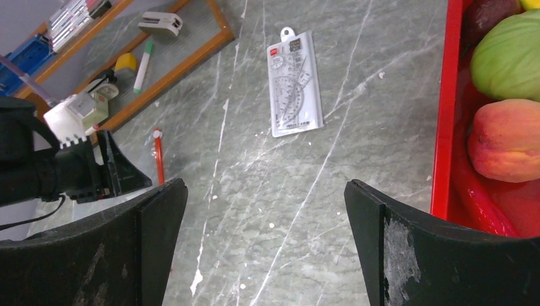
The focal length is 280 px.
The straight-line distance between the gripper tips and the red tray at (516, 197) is 300 millimetres.
